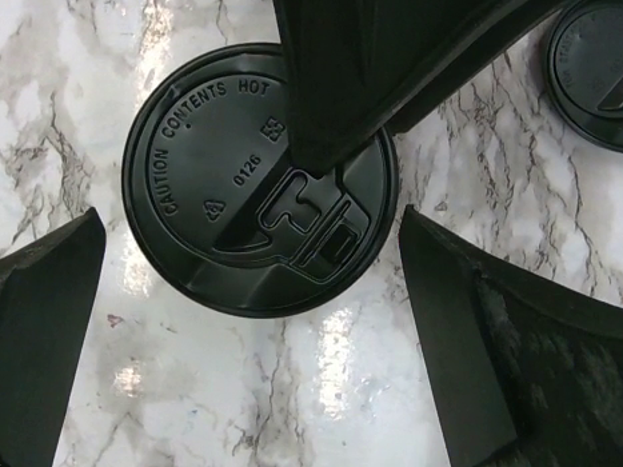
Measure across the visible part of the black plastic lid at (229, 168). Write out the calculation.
Actual size: about 9.0 cm
Endpoints: (147, 102), (359, 274)
Size in the image = sqrt((359 - 147)^2 + (274 - 102)^2) = 273 px
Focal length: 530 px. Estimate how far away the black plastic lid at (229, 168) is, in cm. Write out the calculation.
Distance from the camera = focal length * actual size / size in the image = 530 * 9.0 / 273 = 17.5 cm
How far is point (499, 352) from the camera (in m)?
0.087
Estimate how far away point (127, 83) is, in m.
0.285
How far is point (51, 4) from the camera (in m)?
0.288
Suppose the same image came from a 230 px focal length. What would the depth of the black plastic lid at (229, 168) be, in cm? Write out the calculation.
Distance from the camera = focal length * actual size / size in the image = 230 * 9.0 / 273 = 7.6 cm
